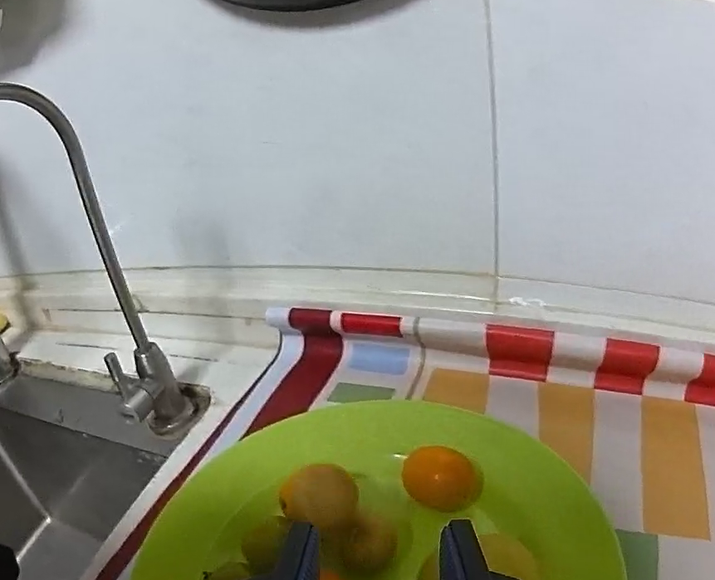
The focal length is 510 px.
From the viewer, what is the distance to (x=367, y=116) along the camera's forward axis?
30.2 cm

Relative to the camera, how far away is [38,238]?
0.470 m

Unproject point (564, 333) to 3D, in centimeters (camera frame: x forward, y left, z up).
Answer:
(29.2, -12.5, -2.3)

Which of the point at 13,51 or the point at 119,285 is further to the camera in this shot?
the point at 13,51

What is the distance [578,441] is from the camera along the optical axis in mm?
262

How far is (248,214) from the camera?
1.204ft

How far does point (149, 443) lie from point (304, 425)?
0.138 metres

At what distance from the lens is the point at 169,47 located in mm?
320

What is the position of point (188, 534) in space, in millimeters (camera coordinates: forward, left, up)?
(220, 85, -116)

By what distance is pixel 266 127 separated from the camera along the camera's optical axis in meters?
0.328

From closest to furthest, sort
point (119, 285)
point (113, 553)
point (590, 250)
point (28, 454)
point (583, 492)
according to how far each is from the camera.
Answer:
point (583, 492), point (113, 553), point (590, 250), point (119, 285), point (28, 454)

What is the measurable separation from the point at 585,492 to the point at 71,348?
0.476 meters

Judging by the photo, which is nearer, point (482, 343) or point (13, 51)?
point (482, 343)

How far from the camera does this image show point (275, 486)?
0.821ft

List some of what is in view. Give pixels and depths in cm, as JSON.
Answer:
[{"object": "brown kiwi", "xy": [320, 494], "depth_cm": 21.1}, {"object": "lime green plate", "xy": [571, 499], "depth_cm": 20.7}]

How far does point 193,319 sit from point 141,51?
0.226m

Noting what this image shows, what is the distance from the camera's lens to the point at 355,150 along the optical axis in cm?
31.5

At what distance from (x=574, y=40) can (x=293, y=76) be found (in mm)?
167
